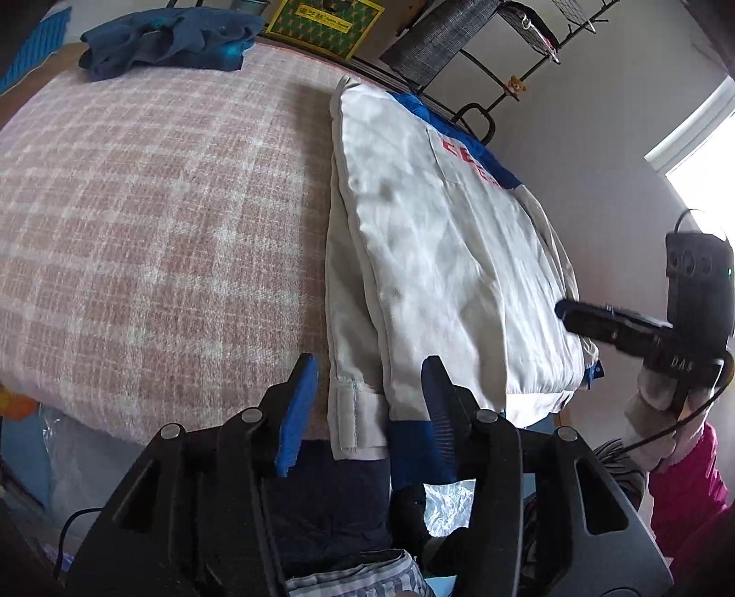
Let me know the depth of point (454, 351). approx. 20.3cm
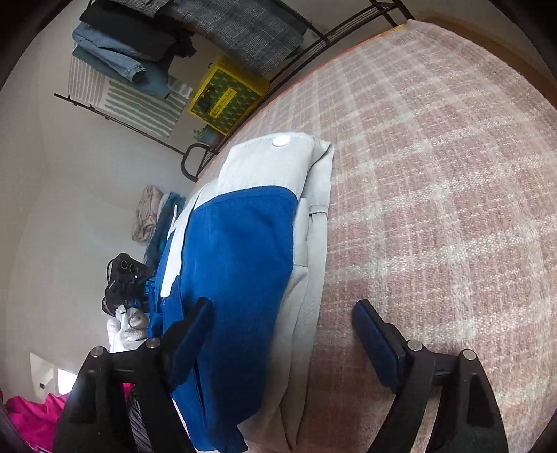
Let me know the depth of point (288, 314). approx. 12.3cm
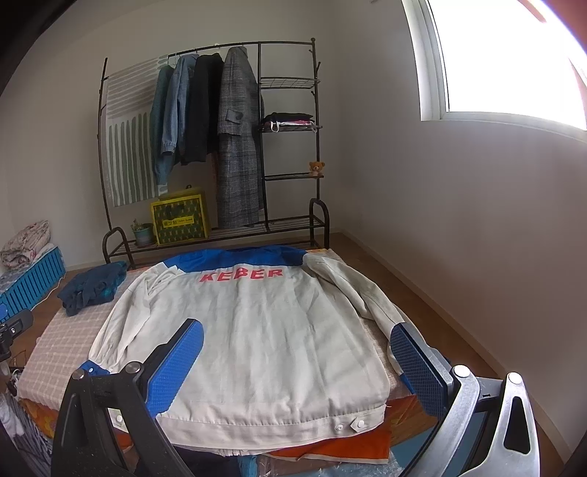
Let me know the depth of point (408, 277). approx. 117.5cm
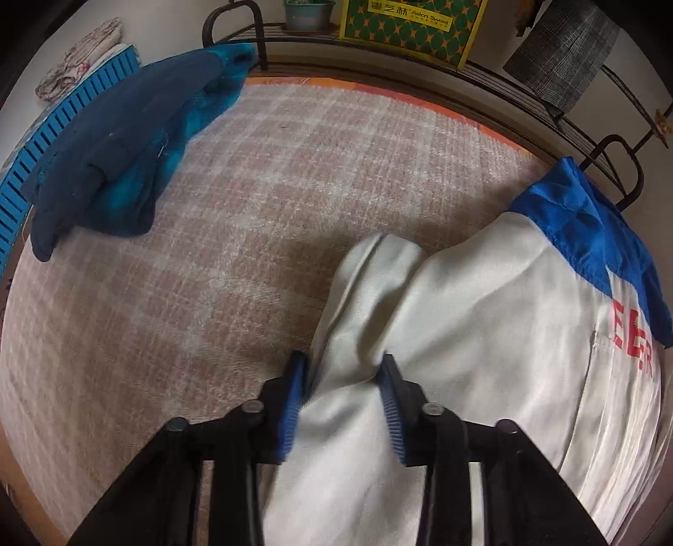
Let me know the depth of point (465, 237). approx. 15.6cm
